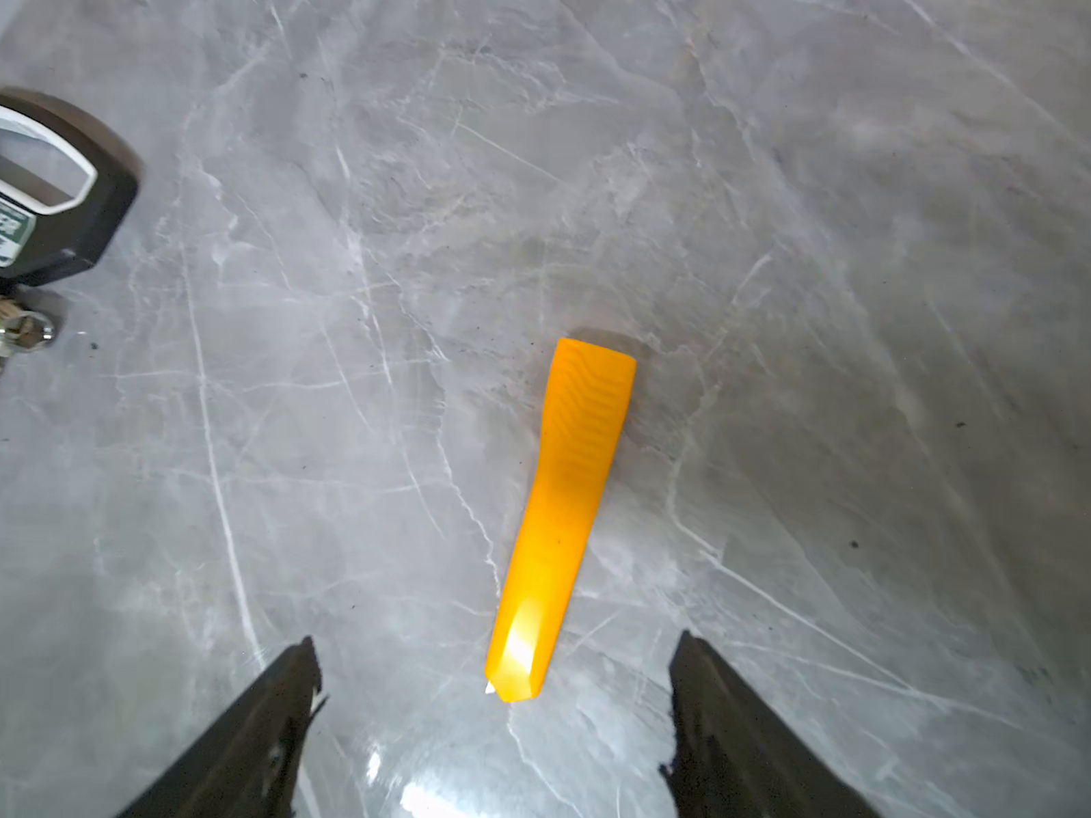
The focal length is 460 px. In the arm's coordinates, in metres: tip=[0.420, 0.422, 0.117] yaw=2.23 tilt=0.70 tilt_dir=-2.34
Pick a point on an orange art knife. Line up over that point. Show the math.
Orange art knife: at (562, 510)
Going straight down, the gripper lands at: (514, 599)
Gap right in the picture ≈ 0.021 m
Gap up in the picture ≈ 0.033 m
Picture right, in the arm's axes = (cos(yaw), sin(yaw)) = (cos(2.23), sin(2.23)) = (-0.612, 0.790)
Picture up, in the arm's axes = (-sin(yaw), cos(yaw)) = (-0.790, -0.612)
Move = gap right · picture right + gap up · picture up = 0.021 · (-0.612, 0.790) + 0.033 · (-0.790, -0.612) = (-0.039, -0.004) m
Goal = tip + move = (0.420, 0.422) + (-0.039, -0.004) = (0.381, 0.418) m
Length of the move = √((-0.039)² + (-0.004)²) = 0.039 m
Already lined up (within 0.02 m)? 0.039 ≥ 0.02, so no
